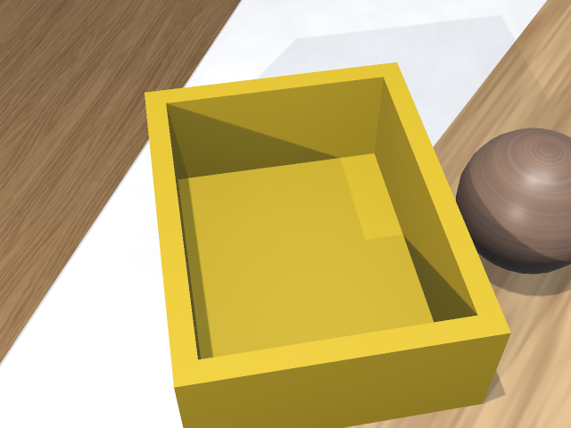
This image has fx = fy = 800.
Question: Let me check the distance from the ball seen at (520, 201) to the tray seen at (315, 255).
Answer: It's about 3.2 inches.

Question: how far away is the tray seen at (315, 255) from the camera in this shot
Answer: Close to 12.4 inches.

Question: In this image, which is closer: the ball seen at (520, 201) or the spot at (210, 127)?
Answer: The ball seen at (520, 201), I think.

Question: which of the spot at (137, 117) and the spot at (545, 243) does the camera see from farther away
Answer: The spot at (137, 117), by depth.

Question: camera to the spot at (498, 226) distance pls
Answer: Close to 11.1 inches.

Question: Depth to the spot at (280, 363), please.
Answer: Its depth is about 9.3 inches.

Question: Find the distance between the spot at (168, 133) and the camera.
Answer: The camera is 11.7 inches from the spot at (168, 133).

